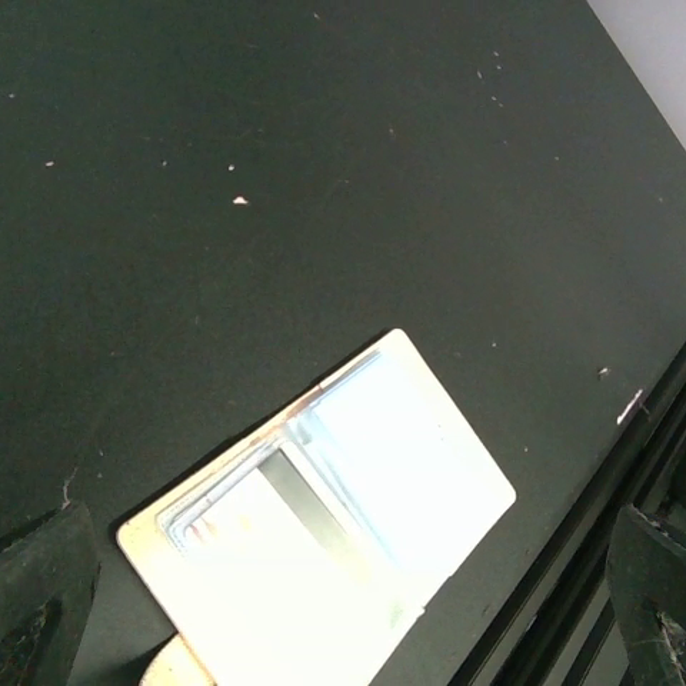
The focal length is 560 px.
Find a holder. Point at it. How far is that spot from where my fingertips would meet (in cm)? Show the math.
Where the fingertips would meet: pixel (354, 541), depth ≈ 9.6 cm
Holder: pixel (442, 479), depth ≈ 26.1 cm
Ahead = object depth − fingertip depth = 26.1 − 9.6 = 16.5 cm
Right of the fingertips ≈ 4.2 cm
Down from the fingertips ≈ 2.8 cm
Total distance = √(ahead² + right² + down²) = √(16.5² + 4.2² + 2.8²) = 17.3 cm
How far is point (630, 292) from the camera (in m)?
0.415
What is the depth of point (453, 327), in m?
0.307
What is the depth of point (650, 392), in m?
0.395
